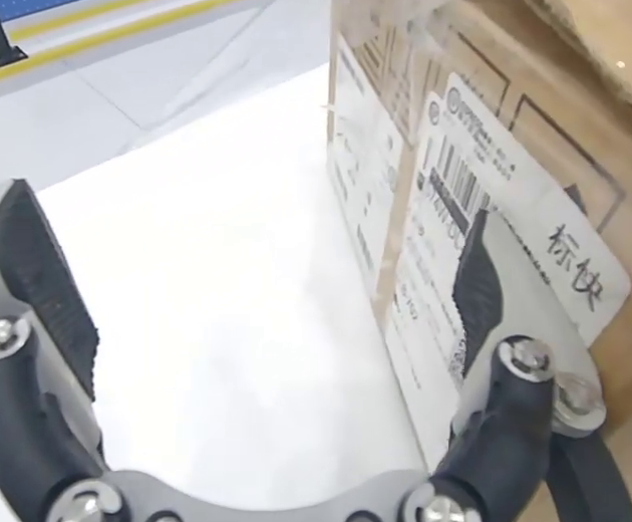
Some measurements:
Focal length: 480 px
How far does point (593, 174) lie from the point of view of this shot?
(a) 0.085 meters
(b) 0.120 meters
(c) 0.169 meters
a
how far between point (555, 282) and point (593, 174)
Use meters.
0.025 meters
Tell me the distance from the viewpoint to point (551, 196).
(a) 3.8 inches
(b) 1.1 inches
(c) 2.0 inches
a
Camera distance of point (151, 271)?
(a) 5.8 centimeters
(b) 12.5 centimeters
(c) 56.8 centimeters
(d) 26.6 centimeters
d
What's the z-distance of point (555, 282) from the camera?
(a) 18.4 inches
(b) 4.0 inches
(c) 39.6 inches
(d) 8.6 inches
b
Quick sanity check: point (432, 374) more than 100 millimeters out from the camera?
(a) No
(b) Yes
b
